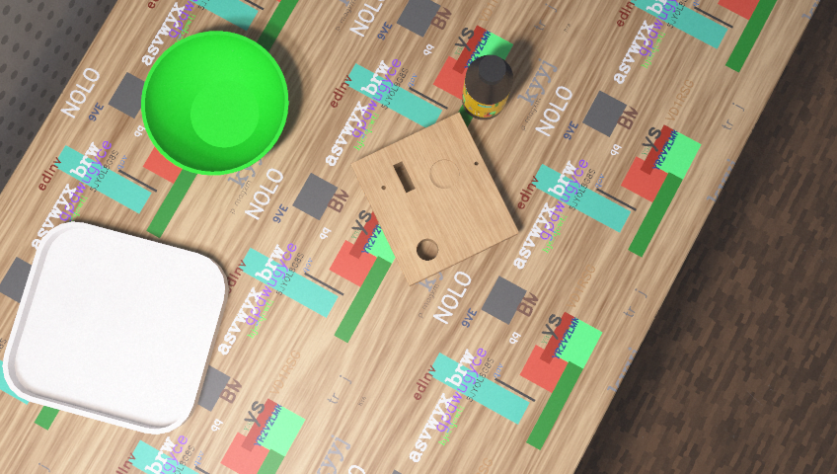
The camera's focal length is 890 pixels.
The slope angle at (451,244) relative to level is 0 degrees.
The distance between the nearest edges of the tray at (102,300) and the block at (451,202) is 7.6 inches.
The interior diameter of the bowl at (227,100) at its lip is 6.4 inches.
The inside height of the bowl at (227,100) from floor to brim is 2.1 inches.
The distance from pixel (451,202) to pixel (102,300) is 17.1 inches.
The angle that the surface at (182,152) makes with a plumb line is 36 degrees.
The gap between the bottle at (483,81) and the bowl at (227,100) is 8.1 inches.
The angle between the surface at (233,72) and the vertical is 48 degrees.
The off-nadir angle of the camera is 6 degrees.
